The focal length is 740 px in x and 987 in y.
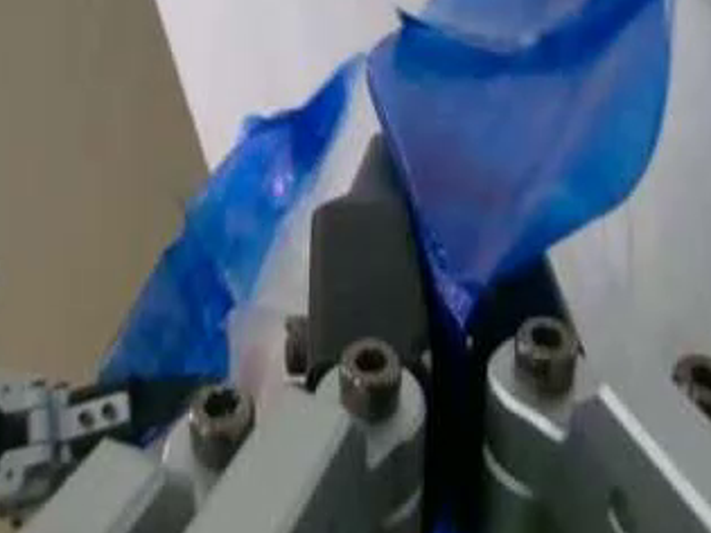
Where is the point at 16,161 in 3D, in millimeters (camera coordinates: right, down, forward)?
(-926, -215, 1930)

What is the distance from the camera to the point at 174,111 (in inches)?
82.92

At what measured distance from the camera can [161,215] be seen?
2085 mm

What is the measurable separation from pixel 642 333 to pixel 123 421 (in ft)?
0.89

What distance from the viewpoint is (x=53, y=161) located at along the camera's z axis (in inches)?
77.52

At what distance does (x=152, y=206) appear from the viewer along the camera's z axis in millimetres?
2083

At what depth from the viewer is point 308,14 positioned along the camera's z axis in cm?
69.9

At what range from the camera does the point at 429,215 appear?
0.12 metres

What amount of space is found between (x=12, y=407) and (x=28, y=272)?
1797 millimetres

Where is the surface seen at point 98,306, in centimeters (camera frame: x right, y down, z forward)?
(-72.1, 8.1, 202.0)

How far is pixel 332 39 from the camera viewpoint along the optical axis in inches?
26.44

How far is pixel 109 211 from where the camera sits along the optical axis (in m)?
2.03

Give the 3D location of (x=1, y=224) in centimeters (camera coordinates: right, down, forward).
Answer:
(-95.5, -8.5, 191.2)

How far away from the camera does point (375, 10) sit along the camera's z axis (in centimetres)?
60.4
